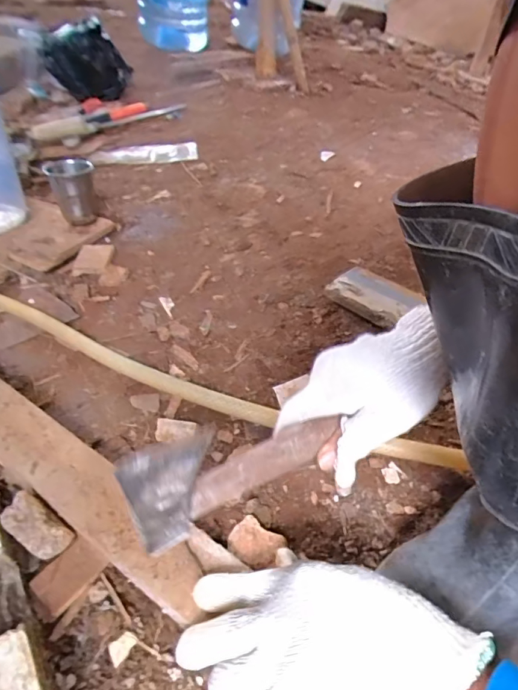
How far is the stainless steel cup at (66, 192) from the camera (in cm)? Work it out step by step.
Edge pixels: (72, 158), (72, 226)
Real span ≈ 11.9 cm
Span in pixels = 226 - 158 = 68 px
Focal length ≈ 420 px
Distance from the camera = focal length · real span / span in pixels = 420 · 11.9 / 68 = 73.5 cm
